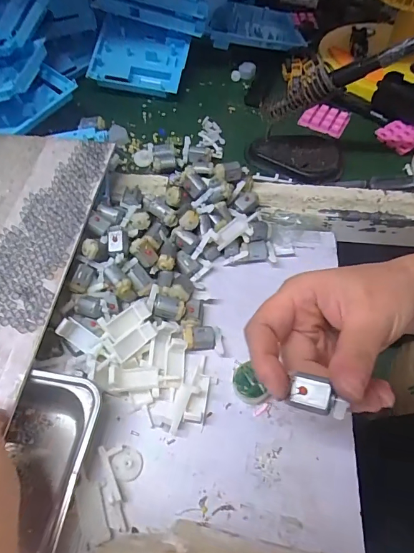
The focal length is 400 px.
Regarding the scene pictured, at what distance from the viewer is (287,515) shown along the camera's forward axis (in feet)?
0.972

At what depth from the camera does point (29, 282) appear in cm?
34.4

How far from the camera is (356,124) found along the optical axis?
0.532 m

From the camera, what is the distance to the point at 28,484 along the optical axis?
30.8cm

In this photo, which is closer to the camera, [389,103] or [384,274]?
[384,274]

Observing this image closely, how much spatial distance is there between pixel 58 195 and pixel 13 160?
78 millimetres

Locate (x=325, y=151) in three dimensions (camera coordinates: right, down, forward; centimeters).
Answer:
(14.8, -15.6, 49.4)

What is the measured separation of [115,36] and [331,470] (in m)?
0.603

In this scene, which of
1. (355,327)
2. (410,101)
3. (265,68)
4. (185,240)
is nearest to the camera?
(355,327)

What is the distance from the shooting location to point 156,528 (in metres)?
0.292

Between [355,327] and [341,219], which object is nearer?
[355,327]

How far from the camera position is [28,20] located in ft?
1.548

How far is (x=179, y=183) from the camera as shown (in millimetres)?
417

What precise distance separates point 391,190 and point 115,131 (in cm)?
34.3

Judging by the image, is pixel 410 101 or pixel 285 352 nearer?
pixel 285 352

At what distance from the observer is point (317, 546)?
28.7cm

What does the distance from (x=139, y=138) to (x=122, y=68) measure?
125mm

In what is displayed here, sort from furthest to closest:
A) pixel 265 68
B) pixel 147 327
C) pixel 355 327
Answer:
1. pixel 265 68
2. pixel 147 327
3. pixel 355 327

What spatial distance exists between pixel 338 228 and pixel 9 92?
38.9cm

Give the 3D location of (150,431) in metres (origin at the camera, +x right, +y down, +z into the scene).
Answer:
(-0.047, 0.129, 0.329)

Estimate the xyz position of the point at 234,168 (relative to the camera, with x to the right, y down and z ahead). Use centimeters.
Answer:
(3.0, -11.6, 42.7)

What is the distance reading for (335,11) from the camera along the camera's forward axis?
0.711 m

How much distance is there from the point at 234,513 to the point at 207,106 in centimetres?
49.1
